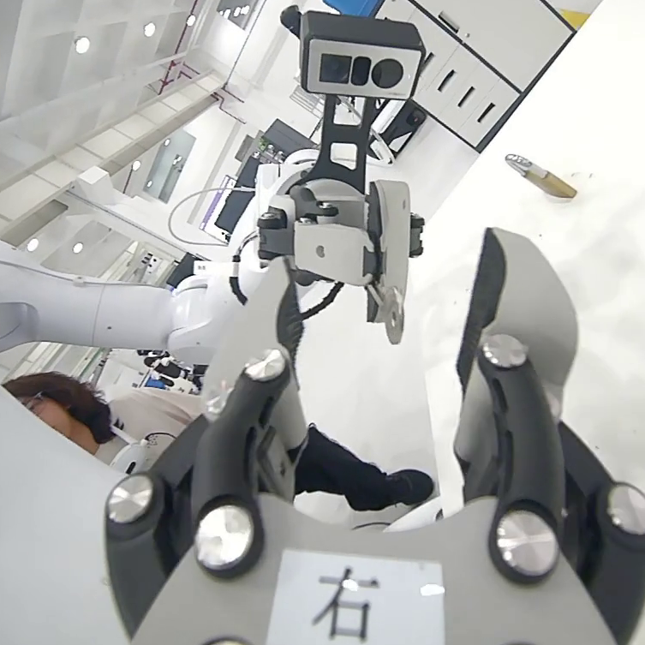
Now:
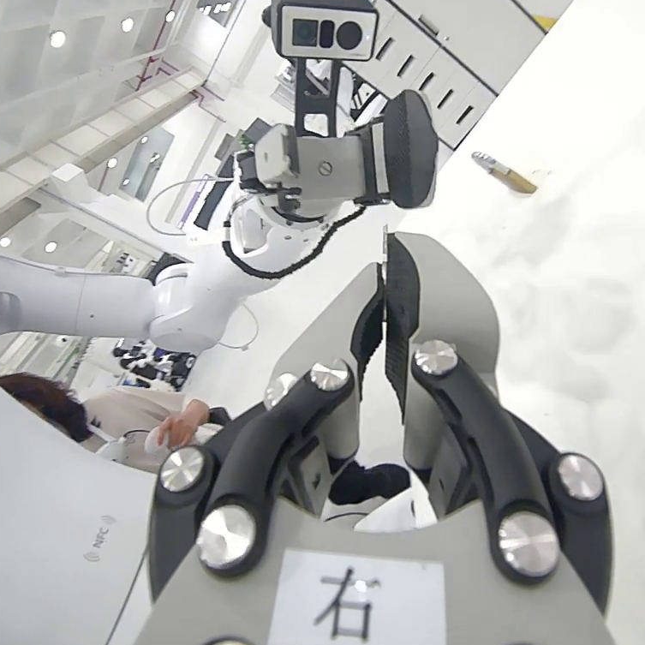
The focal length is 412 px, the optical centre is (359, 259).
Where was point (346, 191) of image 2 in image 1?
moved
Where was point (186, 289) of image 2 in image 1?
[205, 302]
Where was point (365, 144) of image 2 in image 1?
moved
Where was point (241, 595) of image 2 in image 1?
on the gripper
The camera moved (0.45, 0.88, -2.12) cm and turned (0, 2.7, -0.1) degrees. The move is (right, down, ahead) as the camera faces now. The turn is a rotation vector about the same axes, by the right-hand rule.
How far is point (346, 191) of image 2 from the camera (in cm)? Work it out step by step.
Same point in image 1: it moved, so can't triangulate
Estimated depth ~ 34.4 cm
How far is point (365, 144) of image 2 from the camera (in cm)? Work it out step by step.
Same point in image 1: it moved, so can't triangulate
Estimated depth ~ 32.9 cm
